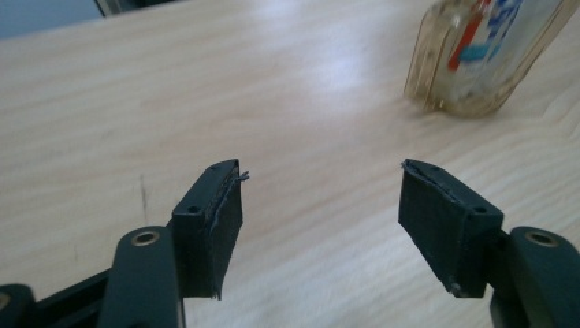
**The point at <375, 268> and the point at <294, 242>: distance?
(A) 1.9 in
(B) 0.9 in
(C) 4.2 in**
(A) 1.9 in

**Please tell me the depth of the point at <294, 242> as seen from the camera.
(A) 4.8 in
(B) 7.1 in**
(B) 7.1 in

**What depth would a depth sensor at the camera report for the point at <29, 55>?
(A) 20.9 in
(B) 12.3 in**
(B) 12.3 in

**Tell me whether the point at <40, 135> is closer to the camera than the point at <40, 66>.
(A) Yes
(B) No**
(A) Yes

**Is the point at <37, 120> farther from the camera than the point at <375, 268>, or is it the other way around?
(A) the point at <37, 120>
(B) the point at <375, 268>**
(A) the point at <37, 120>

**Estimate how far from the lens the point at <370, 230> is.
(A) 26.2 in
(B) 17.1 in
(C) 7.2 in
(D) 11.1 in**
(C) 7.2 in

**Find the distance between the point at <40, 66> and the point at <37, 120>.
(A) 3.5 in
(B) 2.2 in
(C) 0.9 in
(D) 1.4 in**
(A) 3.5 in

